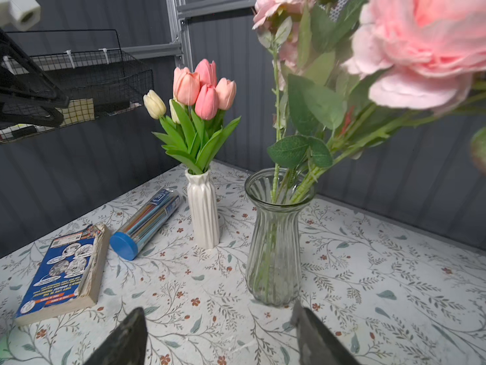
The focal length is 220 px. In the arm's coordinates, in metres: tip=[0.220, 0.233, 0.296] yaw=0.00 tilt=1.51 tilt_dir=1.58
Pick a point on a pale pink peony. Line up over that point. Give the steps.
Pale pink peony: at (430, 44)
Where the gripper would land: below the picture
Offset right in the picture ≈ 0.094 m
Offset up in the picture ≈ 0.057 m
Picture right, in the arm's axes = (cos(yaw), sin(yaw)) = (cos(0.00), sin(0.00)) = (1.000, 0.000)
Picture up, in the arm's axes = (-sin(yaw), cos(yaw)) = (0.000, 1.000)
Move = offset right × picture right + offset up × picture up = 0.094 × (1.000, 0.000) + 0.057 × (0.000, 1.000) = (0.094, 0.057) m
New position = tip + move = (0.220, 0.233) + (0.094, 0.057) = (0.314, 0.290) m
Distance to move = √(0.094² + 0.057²) = 0.110 m
Lined up to begin with (within 0.02 m)? 0.110 ≥ 0.02, so no
